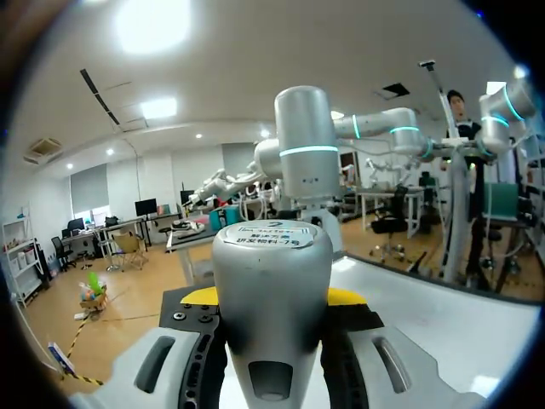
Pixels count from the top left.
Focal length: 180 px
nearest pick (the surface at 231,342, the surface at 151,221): the surface at 231,342
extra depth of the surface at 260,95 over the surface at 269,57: 1.03m
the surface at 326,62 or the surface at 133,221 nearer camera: the surface at 326,62
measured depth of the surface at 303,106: 0.24m
